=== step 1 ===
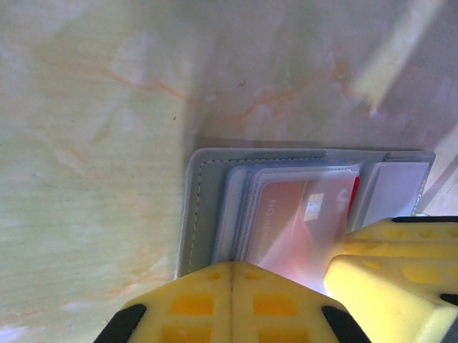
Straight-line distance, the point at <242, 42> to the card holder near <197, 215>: 5.0 cm.
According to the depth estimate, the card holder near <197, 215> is 8.4 cm from the camera.
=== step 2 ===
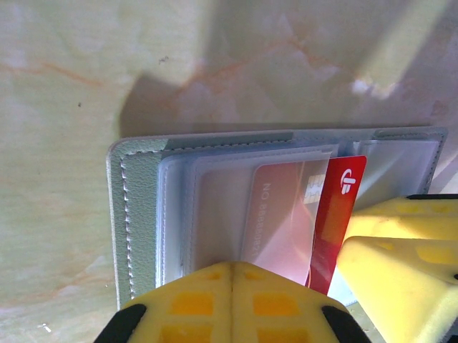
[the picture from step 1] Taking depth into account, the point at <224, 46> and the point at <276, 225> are 5.8 cm apart.
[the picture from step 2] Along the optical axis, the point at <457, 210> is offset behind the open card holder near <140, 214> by 4.4 cm.
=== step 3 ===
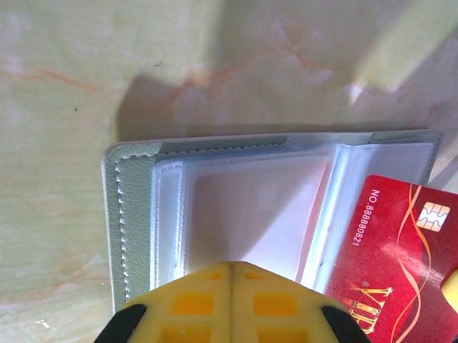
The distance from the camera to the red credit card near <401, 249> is 11.3 cm.
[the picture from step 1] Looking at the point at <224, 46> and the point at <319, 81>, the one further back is the point at <319, 81>.
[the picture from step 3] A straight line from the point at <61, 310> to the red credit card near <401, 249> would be 12.4 cm long.
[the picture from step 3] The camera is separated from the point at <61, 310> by 8.4 cm.
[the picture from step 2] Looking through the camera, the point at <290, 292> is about 7.1 cm away.
